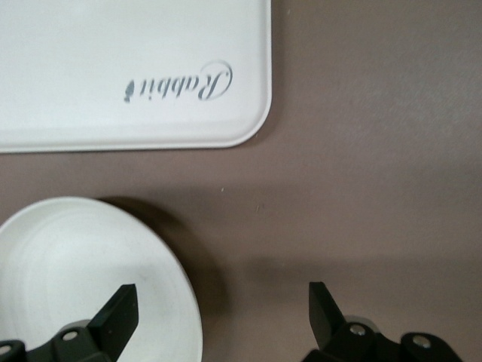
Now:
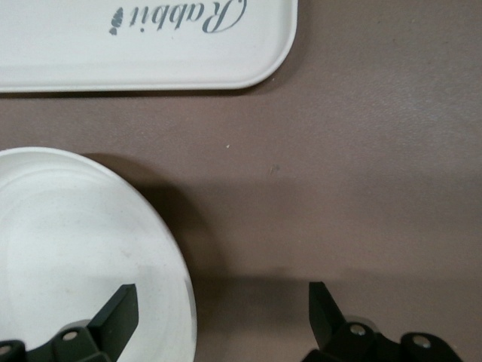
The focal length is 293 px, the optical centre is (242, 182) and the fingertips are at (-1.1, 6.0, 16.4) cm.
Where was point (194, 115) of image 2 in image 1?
[194, 164]
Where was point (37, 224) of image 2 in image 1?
[69, 253]
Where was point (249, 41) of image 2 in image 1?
[236, 106]
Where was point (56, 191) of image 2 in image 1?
[83, 227]
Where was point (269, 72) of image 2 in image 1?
[252, 133]
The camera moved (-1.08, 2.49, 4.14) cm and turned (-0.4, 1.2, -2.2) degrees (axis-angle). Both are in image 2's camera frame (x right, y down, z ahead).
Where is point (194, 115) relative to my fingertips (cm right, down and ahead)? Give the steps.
In image 1: (194, 164)
Lens distortion: small
Without the rotation = (194, 164) rotated by (0.4, -1.2, 2.2) degrees = (188, 160)
Disparity in y = 160 - 115 = 45 px
Pixels from centre = 160 - 182 = -22 px
Depth = (focal length · move down - pixels from centre · move ahead) / disparity = (293 · 2.49 - (-22) · 4.14) / 45 = (729.57 - (-91.08)) / 45 = 820.65 / 45 = 18.2 cm
Right of the camera = (x - centre x) · depth / focal length = (194 - 242) · 18.2 / 293 = -3.0 cm
Down from the camera = (y - centre y) · depth / focal length = (115 - 182) · 18.2 / 293 = -4.2 cm
Offset = (right, down, depth) - fingertips = (-3.0, -4.2, 18.2) - (-1.1, 6.0, 16.4) = (-1.9, -10.2, 1.8) cm
Between the fingers? no
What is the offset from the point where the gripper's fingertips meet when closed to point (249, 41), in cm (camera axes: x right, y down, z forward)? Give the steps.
In image 1: (236, 106)
Lens distortion: small
Without the rotation = (236, 106) rotated by (0.4, -1.2, 2.2) degrees = (233, 103)
Disparity in y = 103 - 41 = 62 px
Pixels from centre = 103 - 182 = -79 px
Depth = (focal length · move down - pixels from centre · move ahead) / disparity = (293 · 2.49 - (-79) · 4.14) / 62 = (729.57 - (-327.06)) / 62 = 1056.63 / 62 = 17.0 cm
Right of the camera = (x - centre x) · depth / focal length = (249 - 242) · 17.0 / 293 = 0.4 cm
Down from the camera = (y - centre y) · depth / focal length = (41 - 182) · 17.0 / 293 = -8.2 cm
Offset = (right, down, depth) - fingertips = (0.4, -8.2, 17.0) - (-1.1, 6.0, 16.4) = (1.5, -14.2, 0.6) cm
Between the fingers? no
